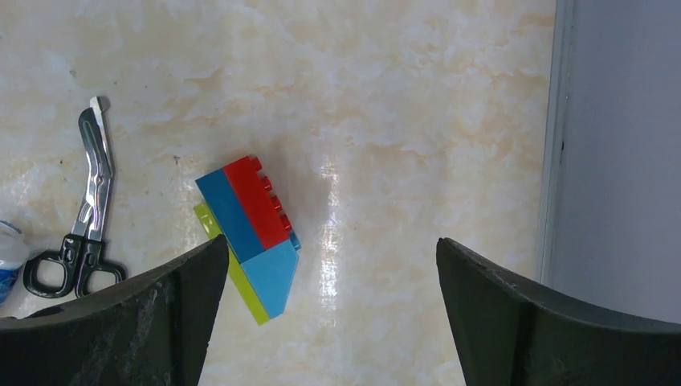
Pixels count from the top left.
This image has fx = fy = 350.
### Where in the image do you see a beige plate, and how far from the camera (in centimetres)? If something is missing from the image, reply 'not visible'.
not visible

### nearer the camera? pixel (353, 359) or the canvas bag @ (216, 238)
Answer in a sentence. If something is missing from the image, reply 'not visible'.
not visible

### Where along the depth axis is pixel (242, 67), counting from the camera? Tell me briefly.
Estimated at 25.4 centimeters.

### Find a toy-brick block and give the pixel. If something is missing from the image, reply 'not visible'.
(250, 233)

